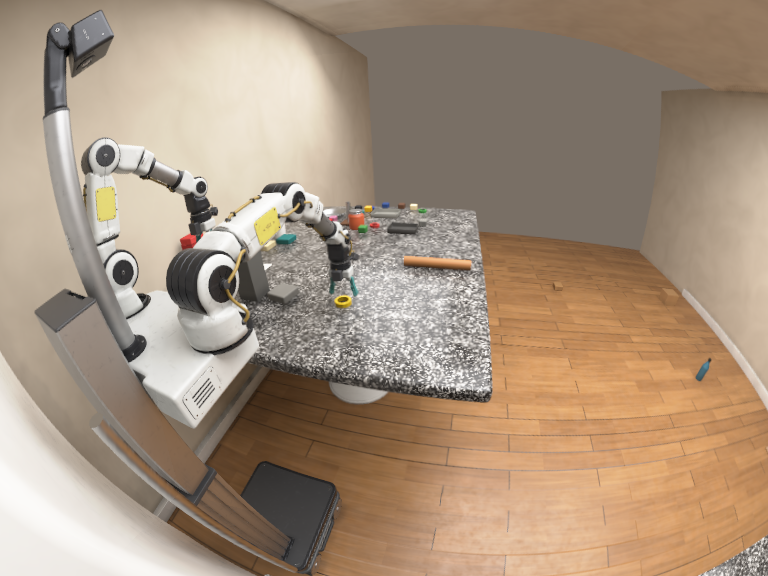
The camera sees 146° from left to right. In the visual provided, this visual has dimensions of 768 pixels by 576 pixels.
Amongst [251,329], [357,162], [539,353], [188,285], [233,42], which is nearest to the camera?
[188,285]

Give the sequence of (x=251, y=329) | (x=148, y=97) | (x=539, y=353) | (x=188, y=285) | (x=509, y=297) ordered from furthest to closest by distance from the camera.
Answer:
(x=509, y=297) → (x=539, y=353) → (x=148, y=97) → (x=251, y=329) → (x=188, y=285)

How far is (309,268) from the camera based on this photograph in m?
1.300

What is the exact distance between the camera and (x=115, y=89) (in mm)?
679

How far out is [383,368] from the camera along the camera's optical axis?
756 millimetres

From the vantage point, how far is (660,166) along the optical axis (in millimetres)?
2905

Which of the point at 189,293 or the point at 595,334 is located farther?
the point at 595,334

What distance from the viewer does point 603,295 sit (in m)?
2.703

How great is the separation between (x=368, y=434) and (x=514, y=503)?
899 millimetres

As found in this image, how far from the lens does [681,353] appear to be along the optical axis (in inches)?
69.18

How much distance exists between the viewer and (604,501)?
99.0 cm

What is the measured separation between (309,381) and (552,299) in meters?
2.392

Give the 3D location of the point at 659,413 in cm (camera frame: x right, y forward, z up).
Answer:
(193.1, 134.5, -87.9)

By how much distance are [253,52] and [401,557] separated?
2.939 m

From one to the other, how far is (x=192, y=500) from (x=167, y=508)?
1.149 m

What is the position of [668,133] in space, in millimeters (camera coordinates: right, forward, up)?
(4118, 2532, 2236)

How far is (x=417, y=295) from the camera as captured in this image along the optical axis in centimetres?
106.2

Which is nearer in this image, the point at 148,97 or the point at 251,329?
the point at 251,329

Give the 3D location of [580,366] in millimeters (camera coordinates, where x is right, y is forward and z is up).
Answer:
(1485, 1888, -593)

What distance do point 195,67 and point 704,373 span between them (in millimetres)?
4096

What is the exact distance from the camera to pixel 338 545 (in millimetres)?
1012

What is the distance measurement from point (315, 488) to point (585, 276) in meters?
3.548

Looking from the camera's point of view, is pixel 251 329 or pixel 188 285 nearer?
pixel 188 285
